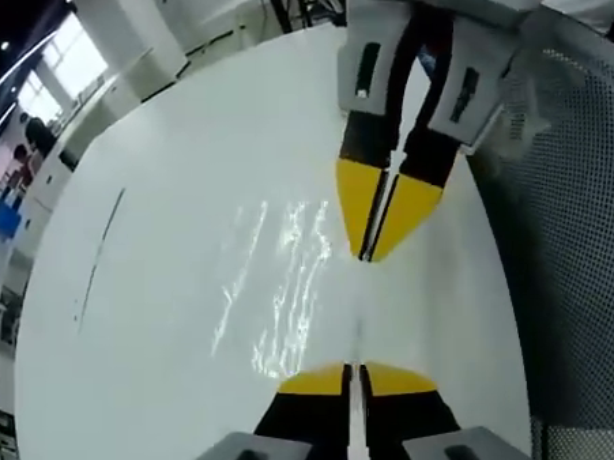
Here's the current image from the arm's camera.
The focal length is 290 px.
- How far into the scene is the surface at (557, 263), counting from the camera?
- 15.5 cm
- How far into the scene is the surface at (399, 105), counting from the camera?
- 13.2 cm
- How far into the scene is the surface at (413, 332), counting from the camera?
- 19.3 cm
